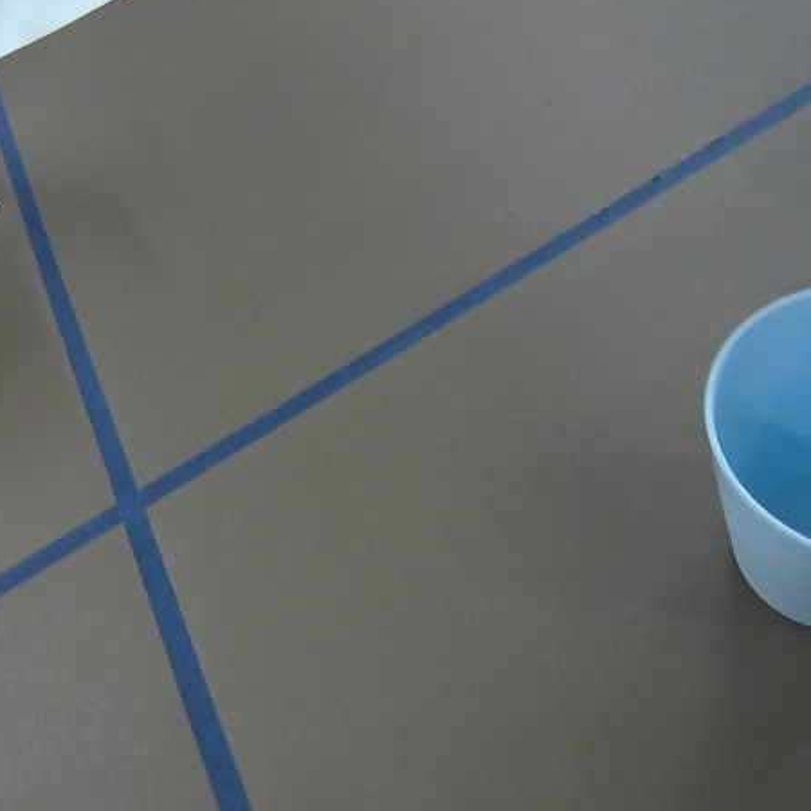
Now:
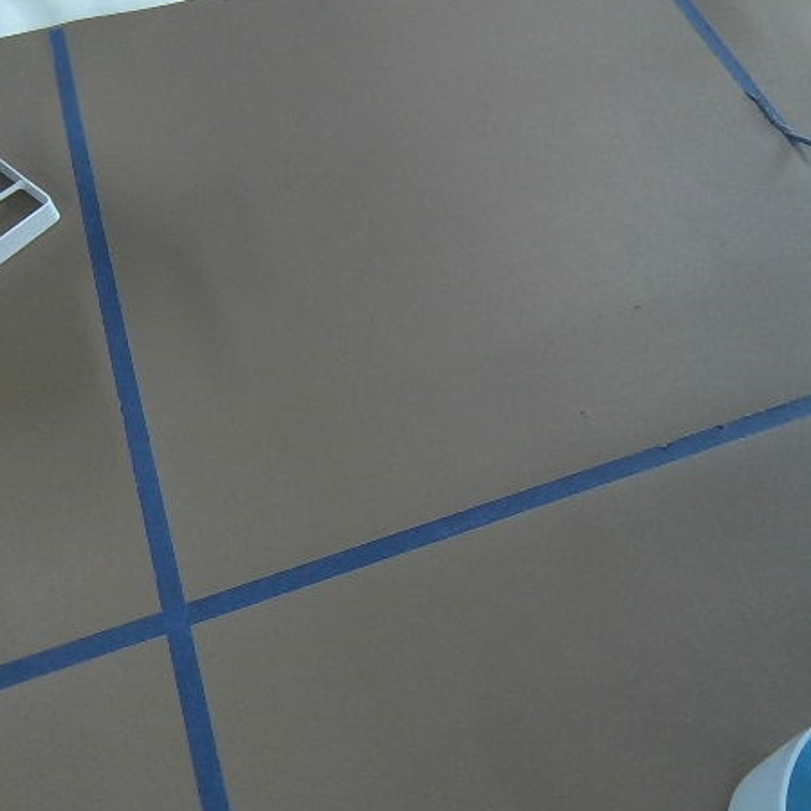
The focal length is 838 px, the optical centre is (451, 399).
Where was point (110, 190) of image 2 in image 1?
[40, 174]
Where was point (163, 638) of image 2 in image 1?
[120, 526]
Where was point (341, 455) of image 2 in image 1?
[272, 319]
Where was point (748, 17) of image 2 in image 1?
out of view
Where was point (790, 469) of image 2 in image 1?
[741, 192]
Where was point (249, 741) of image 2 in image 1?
[214, 595]
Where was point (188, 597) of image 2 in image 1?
[141, 484]
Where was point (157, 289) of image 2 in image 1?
[88, 237]
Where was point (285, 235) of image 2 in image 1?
[198, 156]
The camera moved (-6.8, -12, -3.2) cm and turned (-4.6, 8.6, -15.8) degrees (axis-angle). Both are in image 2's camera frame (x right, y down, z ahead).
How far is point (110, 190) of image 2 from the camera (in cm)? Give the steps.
Same point in image 1: (40, 174)
Lens distortion: small
With the camera's turn undone = (40, 174) rotated by (4.6, -8.6, 15.8) degrees = (-46, -58)
Parallax in y = -58 - 190 = -248 px
Pixels from centre = -58 - 399 = -457 px
Depth = (focal length · move down - pixels from centre · move ahead) / parallax = (838 · (-12) - (-457) · (-3.2)) / (-248) = (-10056 - 1462.4) / (-248) = -11518.4 / (-248) = 46.4 cm
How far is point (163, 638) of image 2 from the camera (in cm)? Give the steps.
Same point in image 1: (120, 526)
Lens distortion: small
With the camera's turn undone = (120, 526) rotated by (4.6, -8.6, 15.8) degrees = (-47, 346)
Parallax in y = 346 - 638 = -292 px
Pixels from centre = 346 - 399 = -53 px
Depth = (focal length · move down - pixels from centre · move ahead) / parallax = (838 · (-12) - (-53) · (-3.2)) / (-292) = (-10056 - 169.6) / (-292) = -10225.6 / (-292) = 35.0 cm
